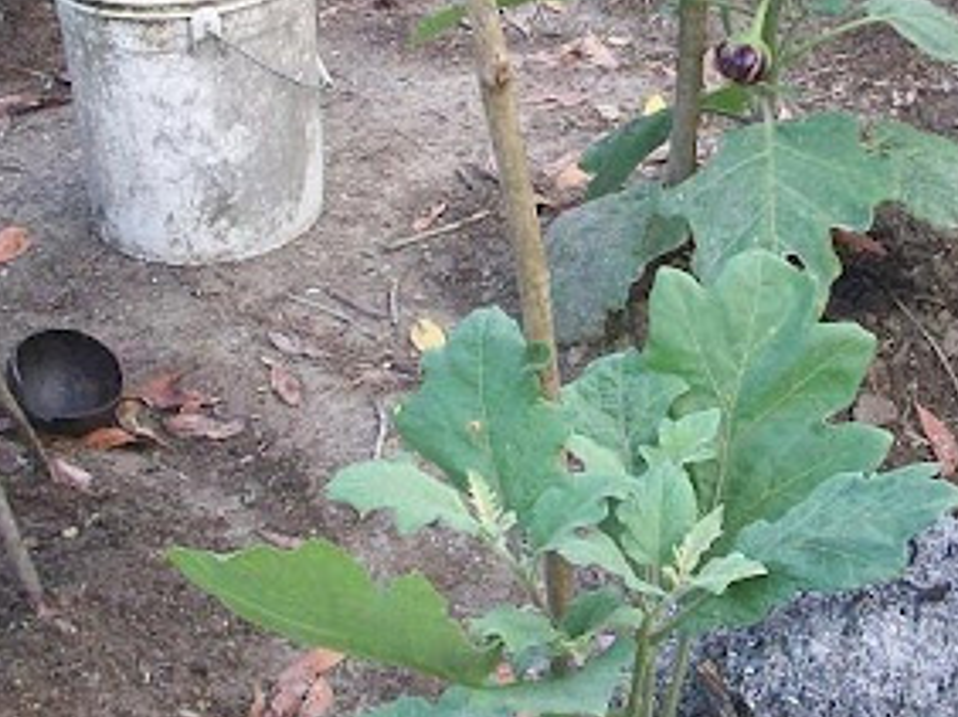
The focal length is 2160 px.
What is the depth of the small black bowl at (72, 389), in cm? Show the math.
Edge pixels: (7, 380), (123, 380)
Physical span ≈ 16.2 cm
Span in the image = 123 - 7 = 116 px
Distance from the camera = focal length * physical span / span in the image = 2160 * 16.2 / 116 = 301.7 cm
